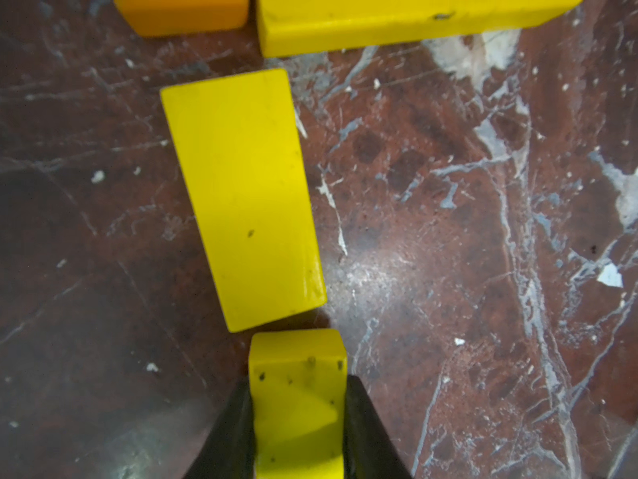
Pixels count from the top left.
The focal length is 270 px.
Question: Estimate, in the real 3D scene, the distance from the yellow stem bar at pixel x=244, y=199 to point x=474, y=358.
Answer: Estimated: 4.6 in.

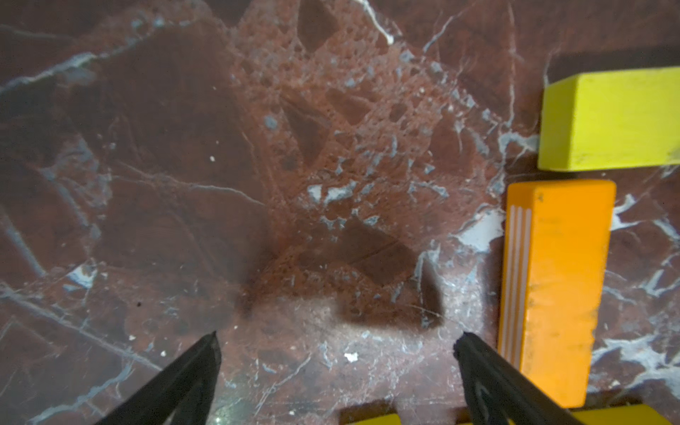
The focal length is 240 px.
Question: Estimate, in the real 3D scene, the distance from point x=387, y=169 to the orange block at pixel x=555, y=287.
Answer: Estimated: 2.9 in.

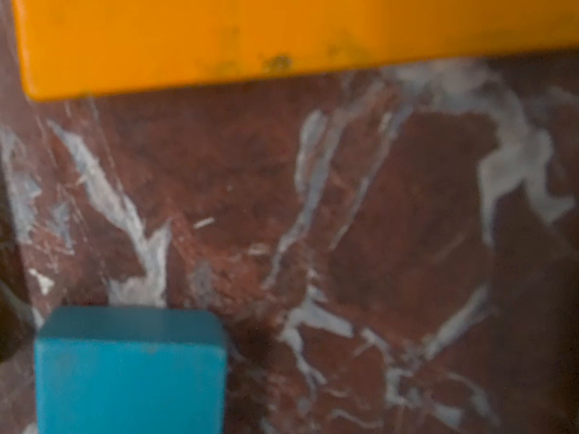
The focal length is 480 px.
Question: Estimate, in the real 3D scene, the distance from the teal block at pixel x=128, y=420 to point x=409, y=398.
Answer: Estimated: 2.0 in.

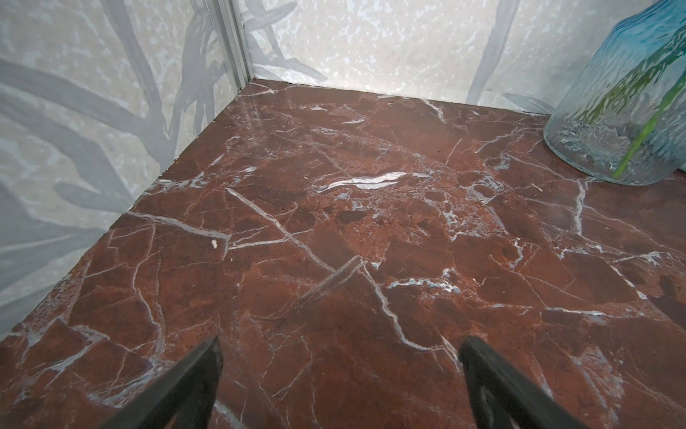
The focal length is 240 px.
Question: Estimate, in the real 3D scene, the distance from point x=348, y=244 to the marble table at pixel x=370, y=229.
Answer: Estimated: 1.0 in.

